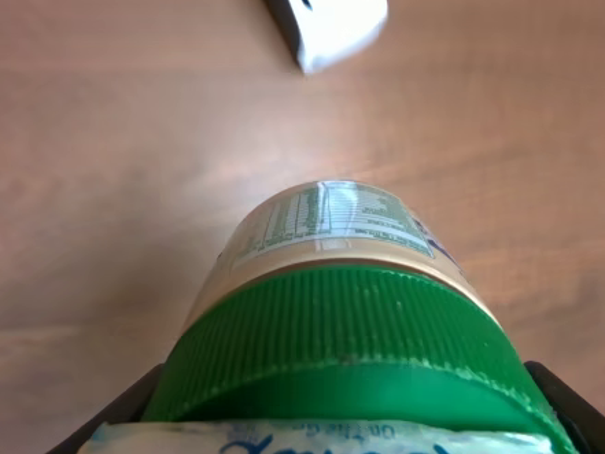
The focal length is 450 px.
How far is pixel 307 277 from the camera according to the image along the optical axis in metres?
0.077

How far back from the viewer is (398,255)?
0.276ft

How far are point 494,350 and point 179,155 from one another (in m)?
0.378

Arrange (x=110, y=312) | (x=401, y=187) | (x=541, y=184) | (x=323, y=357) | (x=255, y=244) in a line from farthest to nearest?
(x=541, y=184)
(x=401, y=187)
(x=110, y=312)
(x=255, y=244)
(x=323, y=357)

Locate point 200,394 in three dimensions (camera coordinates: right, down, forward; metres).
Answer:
(-0.014, 0.023, 0.063)

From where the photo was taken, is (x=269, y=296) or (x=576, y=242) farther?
(x=576, y=242)

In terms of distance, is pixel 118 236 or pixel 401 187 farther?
pixel 401 187

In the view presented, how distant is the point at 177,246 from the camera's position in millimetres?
408

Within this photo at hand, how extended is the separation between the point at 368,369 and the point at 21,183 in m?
0.405

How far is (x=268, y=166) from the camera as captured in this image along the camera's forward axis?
42.7cm

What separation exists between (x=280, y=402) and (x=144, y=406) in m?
0.028

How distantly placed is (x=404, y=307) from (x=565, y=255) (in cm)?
52.4

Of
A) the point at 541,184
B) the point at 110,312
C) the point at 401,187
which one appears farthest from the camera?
the point at 541,184

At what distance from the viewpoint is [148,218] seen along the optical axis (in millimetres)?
403

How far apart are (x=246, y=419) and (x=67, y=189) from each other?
1.258 feet

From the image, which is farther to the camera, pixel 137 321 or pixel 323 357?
pixel 137 321

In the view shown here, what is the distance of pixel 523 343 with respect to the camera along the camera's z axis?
19.16 inches

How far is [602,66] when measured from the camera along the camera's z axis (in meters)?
0.522

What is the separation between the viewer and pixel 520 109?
49.3 cm

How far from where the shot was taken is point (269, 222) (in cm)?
10.2

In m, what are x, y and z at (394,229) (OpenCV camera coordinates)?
(0.020, 0.001, 0.096)

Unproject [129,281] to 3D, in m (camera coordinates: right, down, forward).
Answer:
(-0.149, 0.048, 0.398)
